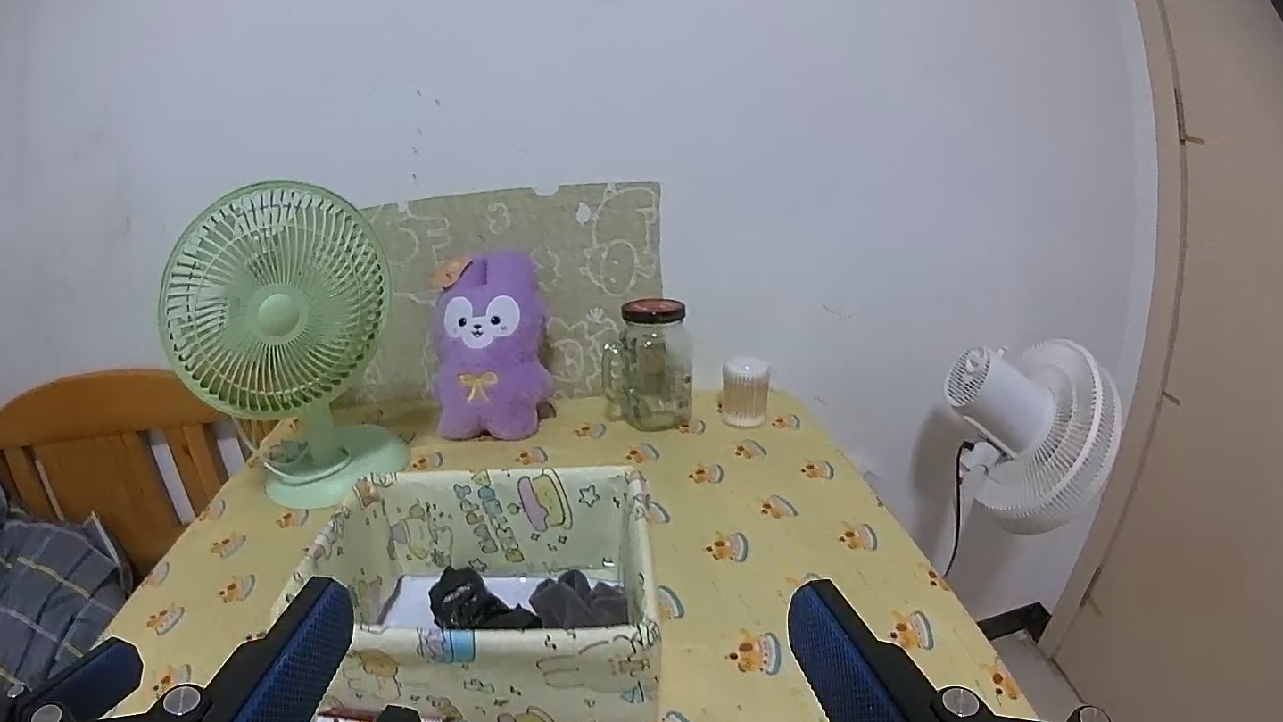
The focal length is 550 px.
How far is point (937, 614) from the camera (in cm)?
32.0
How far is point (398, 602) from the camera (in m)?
0.379
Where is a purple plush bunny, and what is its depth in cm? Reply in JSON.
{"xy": [492, 384], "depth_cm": 61.2}
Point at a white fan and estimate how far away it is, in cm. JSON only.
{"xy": [1012, 403], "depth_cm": 54.1}
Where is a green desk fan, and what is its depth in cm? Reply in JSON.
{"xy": [273, 302], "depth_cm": 39.6}
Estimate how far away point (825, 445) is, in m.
0.566
